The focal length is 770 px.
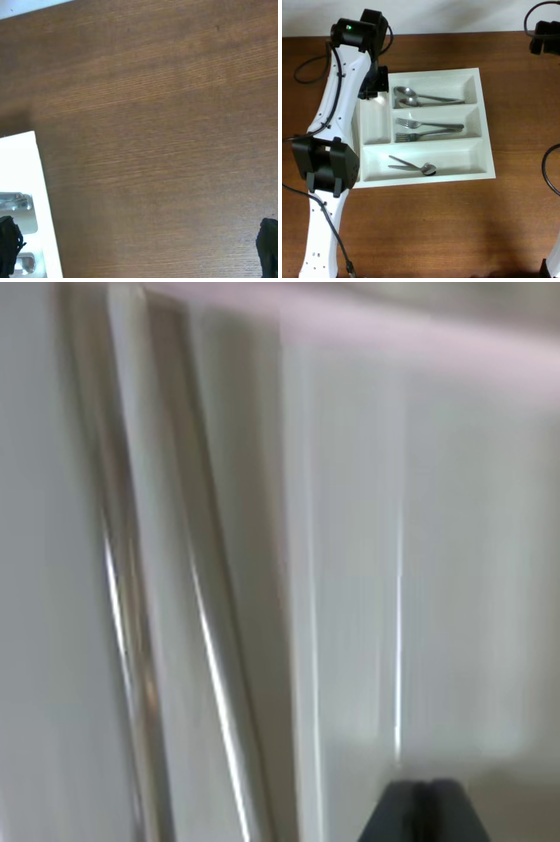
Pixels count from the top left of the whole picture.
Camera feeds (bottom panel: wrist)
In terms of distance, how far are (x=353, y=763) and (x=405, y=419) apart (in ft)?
0.326

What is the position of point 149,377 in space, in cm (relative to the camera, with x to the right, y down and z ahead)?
(-3.1, -4.5, 19.7)

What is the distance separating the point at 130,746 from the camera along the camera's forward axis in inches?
9.41

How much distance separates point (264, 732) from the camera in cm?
22.9

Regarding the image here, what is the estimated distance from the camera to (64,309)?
0.632 ft

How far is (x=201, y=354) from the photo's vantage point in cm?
19.1

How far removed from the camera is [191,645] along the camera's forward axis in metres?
0.224

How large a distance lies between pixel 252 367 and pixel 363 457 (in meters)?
0.034

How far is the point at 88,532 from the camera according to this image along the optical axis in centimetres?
21.4

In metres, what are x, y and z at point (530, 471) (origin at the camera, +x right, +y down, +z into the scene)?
(0.061, -0.022, 0.179)

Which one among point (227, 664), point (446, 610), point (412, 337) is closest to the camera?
point (412, 337)

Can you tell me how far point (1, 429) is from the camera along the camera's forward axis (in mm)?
197

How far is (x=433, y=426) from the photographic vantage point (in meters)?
0.180

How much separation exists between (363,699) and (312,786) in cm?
3.2

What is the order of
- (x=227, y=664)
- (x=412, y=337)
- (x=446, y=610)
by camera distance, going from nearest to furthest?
(x=412, y=337), (x=446, y=610), (x=227, y=664)

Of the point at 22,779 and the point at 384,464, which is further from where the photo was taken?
the point at 22,779

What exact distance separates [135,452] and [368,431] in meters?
0.061

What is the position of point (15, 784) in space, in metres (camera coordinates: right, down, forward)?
(-0.067, 0.058, 0.216)

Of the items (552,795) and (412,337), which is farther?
(552,795)

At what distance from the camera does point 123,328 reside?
0.193m

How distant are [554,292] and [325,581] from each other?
0.299 ft

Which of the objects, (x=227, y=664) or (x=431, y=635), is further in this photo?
(x=227, y=664)

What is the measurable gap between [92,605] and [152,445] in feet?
0.158
